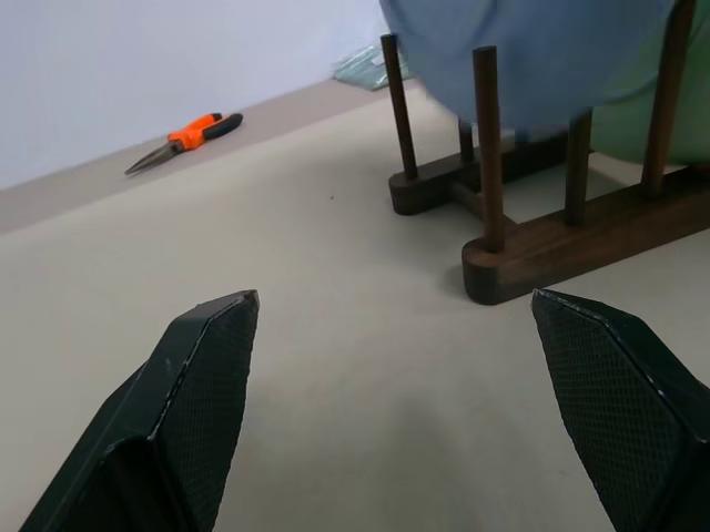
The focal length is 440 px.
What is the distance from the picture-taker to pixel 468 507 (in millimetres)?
107

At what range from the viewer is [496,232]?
0.599ft

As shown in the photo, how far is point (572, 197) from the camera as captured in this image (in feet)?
0.606

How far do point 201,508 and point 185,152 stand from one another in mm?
491

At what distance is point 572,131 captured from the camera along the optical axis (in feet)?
0.556

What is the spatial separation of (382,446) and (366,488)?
0.045ft

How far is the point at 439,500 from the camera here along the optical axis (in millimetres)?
111

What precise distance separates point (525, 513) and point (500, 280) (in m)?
0.096

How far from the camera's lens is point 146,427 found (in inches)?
2.27

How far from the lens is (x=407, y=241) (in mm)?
231

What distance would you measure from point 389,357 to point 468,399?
0.035 metres

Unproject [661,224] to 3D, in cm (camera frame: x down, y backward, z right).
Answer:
(-2.0, -18.7, 13.3)

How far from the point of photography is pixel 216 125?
1.678 ft

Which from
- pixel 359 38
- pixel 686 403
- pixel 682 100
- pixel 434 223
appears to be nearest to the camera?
pixel 686 403

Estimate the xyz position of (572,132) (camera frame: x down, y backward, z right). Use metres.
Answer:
(-0.054, -0.170, 0.086)

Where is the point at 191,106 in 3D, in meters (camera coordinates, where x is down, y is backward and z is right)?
(-0.217, -0.579, -0.216)

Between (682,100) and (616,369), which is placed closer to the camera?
(616,369)

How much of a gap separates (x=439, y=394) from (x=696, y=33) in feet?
0.528

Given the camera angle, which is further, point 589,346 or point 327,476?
point 327,476

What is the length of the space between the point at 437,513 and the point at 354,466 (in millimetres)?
27

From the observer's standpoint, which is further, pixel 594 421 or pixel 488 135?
pixel 488 135

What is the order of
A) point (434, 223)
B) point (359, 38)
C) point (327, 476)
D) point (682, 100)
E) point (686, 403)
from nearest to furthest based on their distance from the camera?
point (686, 403)
point (327, 476)
point (682, 100)
point (434, 223)
point (359, 38)

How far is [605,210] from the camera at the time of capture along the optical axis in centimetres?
19.4
